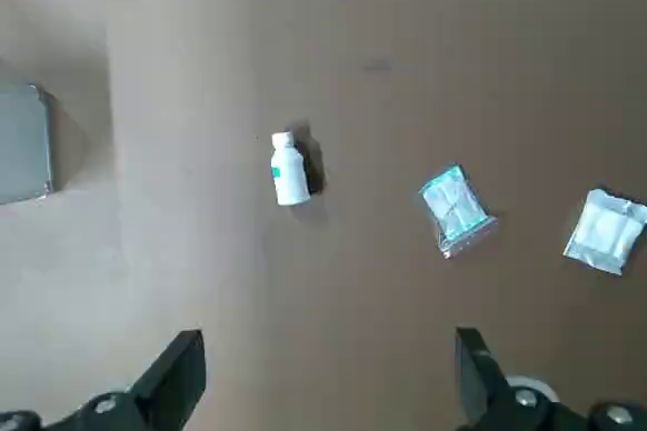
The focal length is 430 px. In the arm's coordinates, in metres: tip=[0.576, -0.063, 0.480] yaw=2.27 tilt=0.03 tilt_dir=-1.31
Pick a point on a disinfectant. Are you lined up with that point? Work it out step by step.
Disinfectant: at (290, 171)
Where the gripper would land: (362, 186)
Error right in the picture ≈ -0.097 m
Error up in the picture ≈ 0.025 m
Picture right, in the arm's axes = (cos(yaw), sin(yaw)) = (cos(2.27), sin(2.27)) = (-0.644, 0.765)
Picture up, in the arm's axes = (-sin(yaw), cos(yaw)) = (-0.765, -0.644)
Move = error right × picture right + error up × picture up = -0.097 × (-0.644, 0.765) + 0.025 × (-0.765, -0.644) = (0.043, -0.090) m
Target = tip + move = (0.576, -0.063) + (0.043, -0.090) = (0.619, -0.153) m
Distance to move = √(0.043² + (-0.090)²) = 0.100 m
Lined up (within 0.02 m)? 0.100 ≥ 0.02, so no
